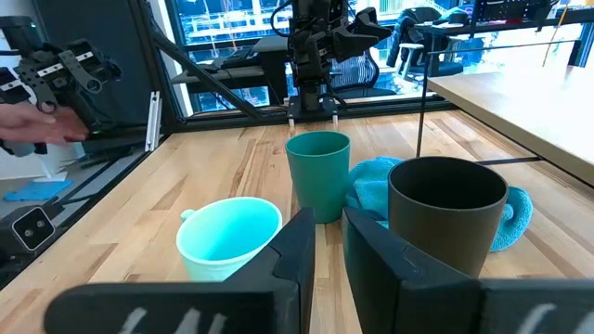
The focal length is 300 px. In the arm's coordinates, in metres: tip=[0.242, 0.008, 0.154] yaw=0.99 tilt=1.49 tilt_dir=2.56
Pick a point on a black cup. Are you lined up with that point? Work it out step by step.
Black cup: at (447, 218)
Spot straight below the gripper: below the image
Error right in the image ≈ 0.073 m
Error up in the image ≈ 0.056 m
Image right, in the arm's axes = (cos(yaw), sin(yaw)) = (cos(0.99), sin(0.99)) = (0.549, 0.836)
Image up, in the arm's axes = (-sin(yaw), cos(yaw)) = (-0.836, 0.549)
Move = error right * image right + error up * image up = 0.073 * (0.549, 0.836) + 0.056 * (-0.836, 0.549) = (-0.007, 0.092) m
Goal = tip + move = (0.242, 0.008) + (-0.007, 0.092) = (0.235, 0.100) m
Distance to move = sqrt((-0.007)^2 + 0.092^2) = 0.092 m
Lined up (within 0.02 m)? 0.092 >= 0.02, so no
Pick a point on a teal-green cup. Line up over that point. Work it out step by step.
Teal-green cup: at (317, 174)
Spot straight below the gripper: below the image
Error right in the image ≈ 0.000 m
Error up in the image ≈ 0.214 m
Image right, in the arm's axes = (cos(yaw), sin(yaw)) = (cos(0.99), sin(0.99)) = (0.549, 0.836)
Image up, in the arm's axes = (-sin(yaw), cos(yaw)) = (-0.836, 0.549)
Move = error right * image right + error up * image up = 0.000 * (0.549, 0.836) + 0.214 * (-0.836, 0.549) = (-0.179, 0.117) m
Goal = tip + move = (0.242, 0.008) + (-0.179, 0.117) = (0.063, 0.125) m
Distance to move = sqrt((-0.179)^2 + 0.117^2) = 0.214 m
Lined up to begin with (within 0.02 m)? 0.214 >= 0.02, so no
